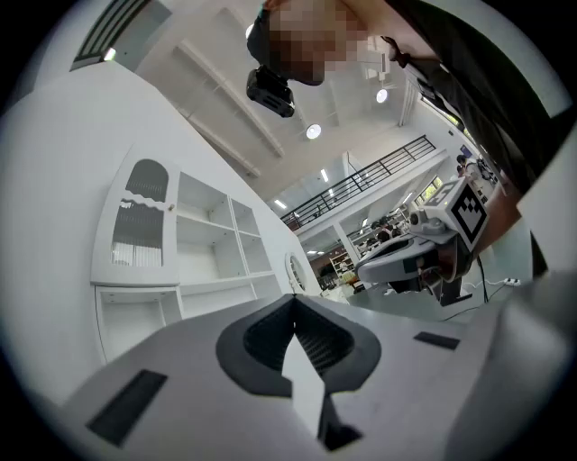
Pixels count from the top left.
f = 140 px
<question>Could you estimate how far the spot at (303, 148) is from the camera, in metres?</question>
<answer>about 5.103 metres</answer>
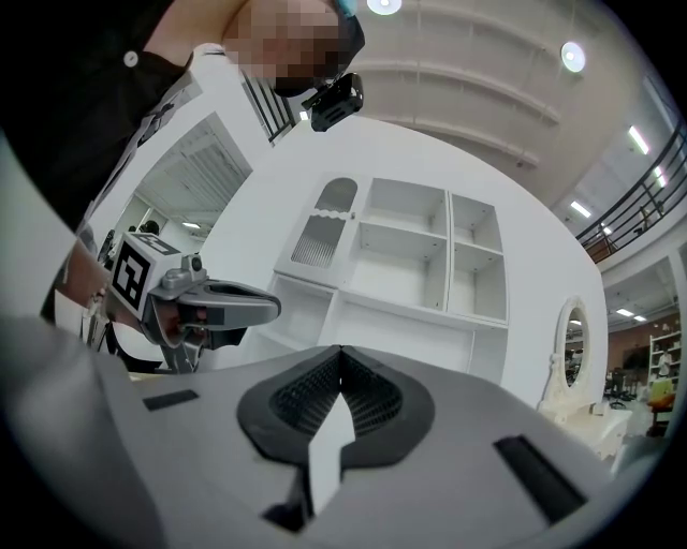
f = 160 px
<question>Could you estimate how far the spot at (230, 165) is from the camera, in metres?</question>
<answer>about 1.711 metres</answer>
